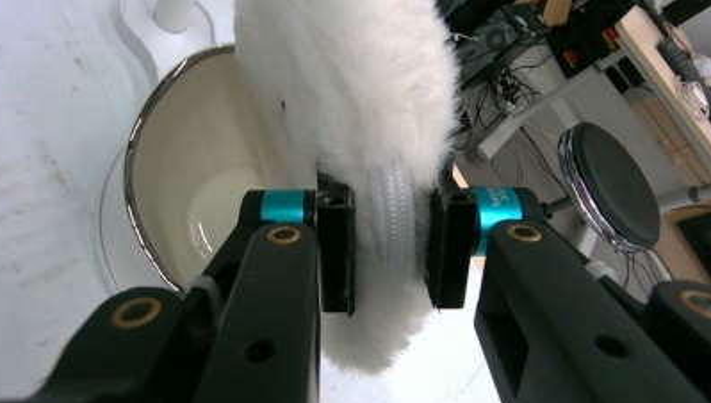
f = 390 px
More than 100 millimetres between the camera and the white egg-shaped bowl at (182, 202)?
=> Yes.
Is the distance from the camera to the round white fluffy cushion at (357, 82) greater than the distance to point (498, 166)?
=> No.
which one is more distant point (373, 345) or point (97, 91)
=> Point (97, 91).
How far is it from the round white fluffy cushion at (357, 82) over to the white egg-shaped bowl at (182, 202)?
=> Around 141 millimetres.
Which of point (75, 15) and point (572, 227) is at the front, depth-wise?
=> Point (75, 15).
